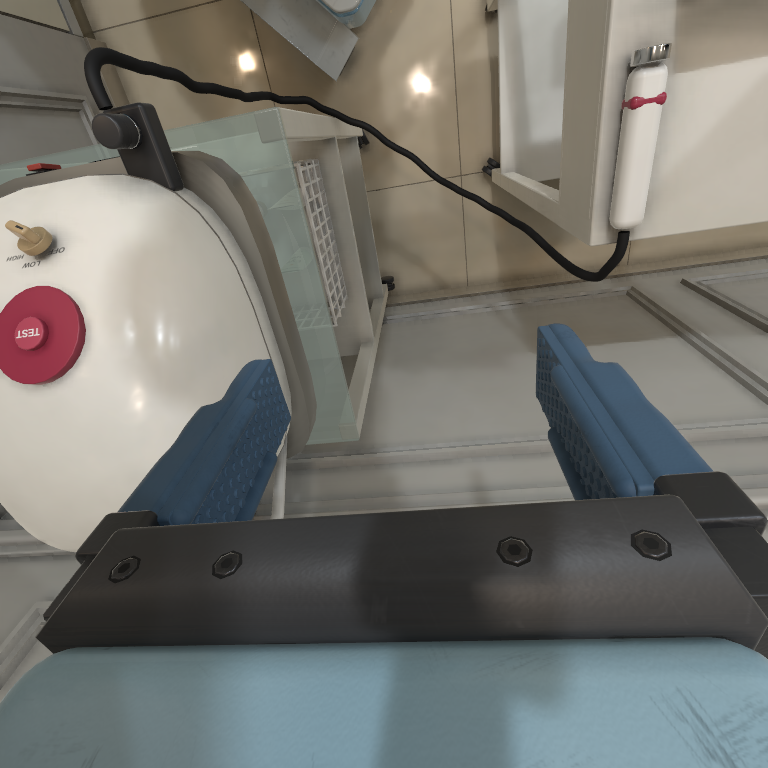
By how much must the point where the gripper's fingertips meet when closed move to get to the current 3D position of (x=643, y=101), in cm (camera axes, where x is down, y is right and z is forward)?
(-26.7, 24.1, 24.0)

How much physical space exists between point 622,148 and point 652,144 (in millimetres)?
26

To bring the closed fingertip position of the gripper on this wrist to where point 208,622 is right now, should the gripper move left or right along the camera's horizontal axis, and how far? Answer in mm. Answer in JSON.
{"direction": "left", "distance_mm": 31}

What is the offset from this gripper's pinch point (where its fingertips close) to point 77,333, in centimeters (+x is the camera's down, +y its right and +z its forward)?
(-4.1, -27.3, 20.4)

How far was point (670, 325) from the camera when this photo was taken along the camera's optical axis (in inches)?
37.22

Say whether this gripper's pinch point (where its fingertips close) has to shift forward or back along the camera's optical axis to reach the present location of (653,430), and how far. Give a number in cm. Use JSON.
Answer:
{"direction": "back", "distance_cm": 6.7}

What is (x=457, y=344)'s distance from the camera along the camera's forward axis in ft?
3.45

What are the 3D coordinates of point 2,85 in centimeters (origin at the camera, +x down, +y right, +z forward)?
(-60.5, -77.4, 83.4)

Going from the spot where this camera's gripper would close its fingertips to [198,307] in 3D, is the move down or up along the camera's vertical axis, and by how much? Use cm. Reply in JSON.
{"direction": "up", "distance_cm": 7.2}

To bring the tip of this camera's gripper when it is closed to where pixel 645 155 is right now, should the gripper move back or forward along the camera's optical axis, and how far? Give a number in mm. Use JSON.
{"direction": "forward", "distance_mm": 263}

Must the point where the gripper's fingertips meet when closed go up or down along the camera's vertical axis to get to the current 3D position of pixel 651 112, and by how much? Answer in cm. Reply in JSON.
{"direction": "up", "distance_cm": 25.9}

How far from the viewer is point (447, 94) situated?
3.665 feet

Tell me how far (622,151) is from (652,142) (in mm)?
26

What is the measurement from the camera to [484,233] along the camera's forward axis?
1.29m

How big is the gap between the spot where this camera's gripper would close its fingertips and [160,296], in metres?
0.32

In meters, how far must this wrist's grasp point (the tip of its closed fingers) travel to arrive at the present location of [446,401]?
0.70

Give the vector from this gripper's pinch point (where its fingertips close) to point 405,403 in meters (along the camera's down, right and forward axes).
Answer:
(0.044, 0.038, 0.705)

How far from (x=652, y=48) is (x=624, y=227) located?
0.16 meters

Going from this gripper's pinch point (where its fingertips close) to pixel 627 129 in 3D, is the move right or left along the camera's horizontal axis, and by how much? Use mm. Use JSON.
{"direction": "right", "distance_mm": 236}

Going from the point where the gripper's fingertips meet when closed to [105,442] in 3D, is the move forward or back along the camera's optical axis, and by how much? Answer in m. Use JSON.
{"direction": "forward", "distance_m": 0.218}
